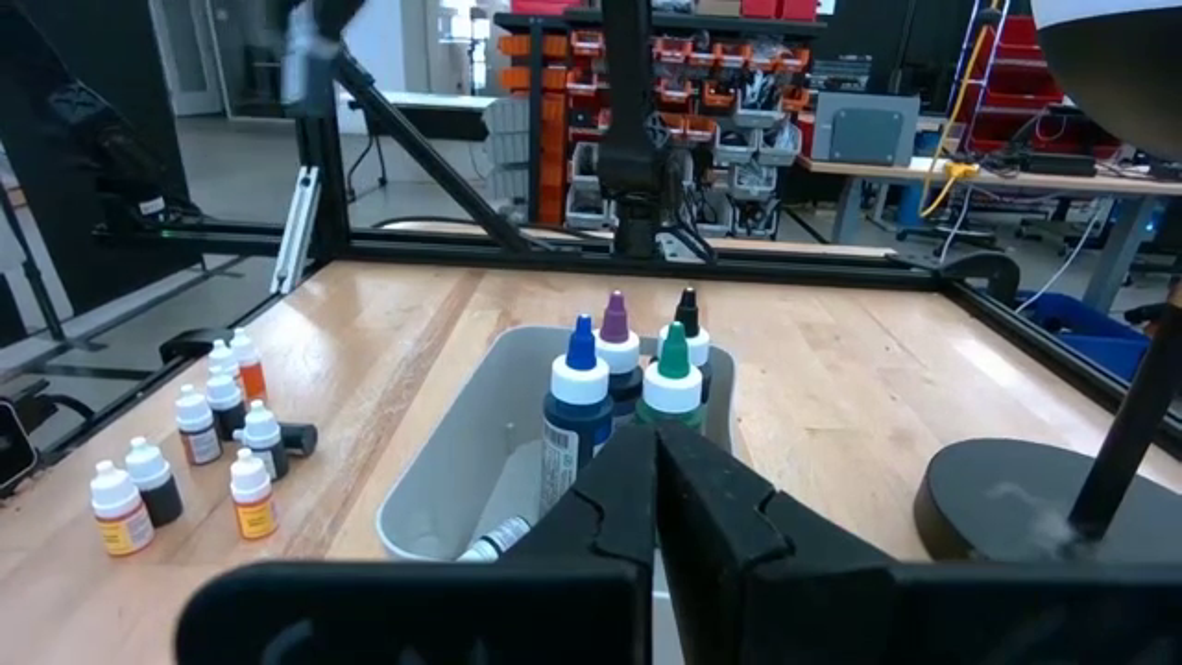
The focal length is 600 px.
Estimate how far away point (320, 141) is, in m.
0.647
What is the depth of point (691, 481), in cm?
7.8
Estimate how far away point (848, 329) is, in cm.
58.8
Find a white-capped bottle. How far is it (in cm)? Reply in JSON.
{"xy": [194, 414], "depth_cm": 34.3}
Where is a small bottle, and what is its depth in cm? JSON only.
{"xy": [255, 516], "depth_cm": 29.8}
